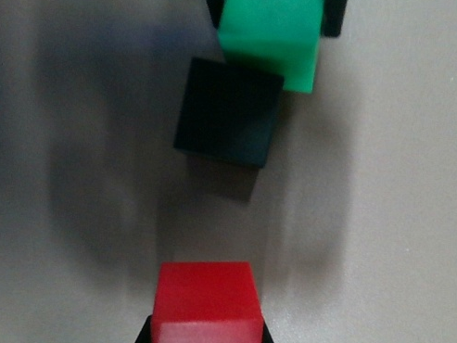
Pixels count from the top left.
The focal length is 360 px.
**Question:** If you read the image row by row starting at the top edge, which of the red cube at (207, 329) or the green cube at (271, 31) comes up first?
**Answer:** The green cube.

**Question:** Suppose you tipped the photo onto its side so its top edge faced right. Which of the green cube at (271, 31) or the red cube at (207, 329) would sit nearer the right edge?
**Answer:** The green cube.

